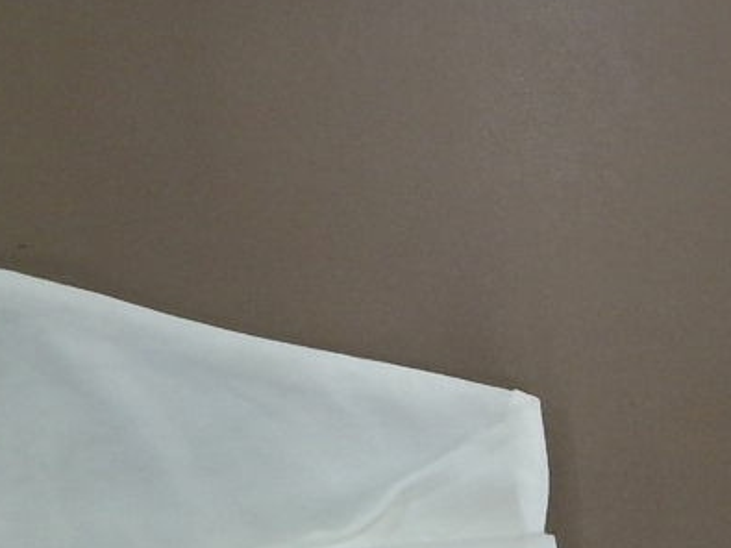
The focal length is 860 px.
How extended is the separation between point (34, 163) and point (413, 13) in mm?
135

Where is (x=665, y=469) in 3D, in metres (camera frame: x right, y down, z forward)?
(0.093, 0.061, 0.259)

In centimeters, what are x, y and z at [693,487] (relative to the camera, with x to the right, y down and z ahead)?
(10.2, 6.7, 25.8)

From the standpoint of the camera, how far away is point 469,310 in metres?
0.27

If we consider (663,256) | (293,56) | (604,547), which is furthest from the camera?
(293,56)

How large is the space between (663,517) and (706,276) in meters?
0.08

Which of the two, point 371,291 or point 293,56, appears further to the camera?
point 293,56

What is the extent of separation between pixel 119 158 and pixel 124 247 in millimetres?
30

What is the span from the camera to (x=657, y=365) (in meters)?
0.27

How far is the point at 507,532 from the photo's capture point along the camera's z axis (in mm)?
255

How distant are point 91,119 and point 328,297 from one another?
98mm

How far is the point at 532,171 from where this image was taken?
0.28m

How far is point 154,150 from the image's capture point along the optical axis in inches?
11.37

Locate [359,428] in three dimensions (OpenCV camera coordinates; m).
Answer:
(-0.002, 0.047, 0.263)

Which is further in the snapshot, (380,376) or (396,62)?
(396,62)

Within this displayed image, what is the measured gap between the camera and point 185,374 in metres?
0.27

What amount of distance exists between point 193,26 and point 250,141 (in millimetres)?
46

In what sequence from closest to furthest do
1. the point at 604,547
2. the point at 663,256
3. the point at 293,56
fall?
the point at 604,547 → the point at 663,256 → the point at 293,56

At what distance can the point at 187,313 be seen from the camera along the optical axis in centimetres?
27.5

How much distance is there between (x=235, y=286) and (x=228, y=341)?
18mm

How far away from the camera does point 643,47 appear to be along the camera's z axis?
0.966 ft

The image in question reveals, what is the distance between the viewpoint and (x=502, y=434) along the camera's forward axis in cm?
26.1

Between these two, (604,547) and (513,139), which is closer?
(604,547)
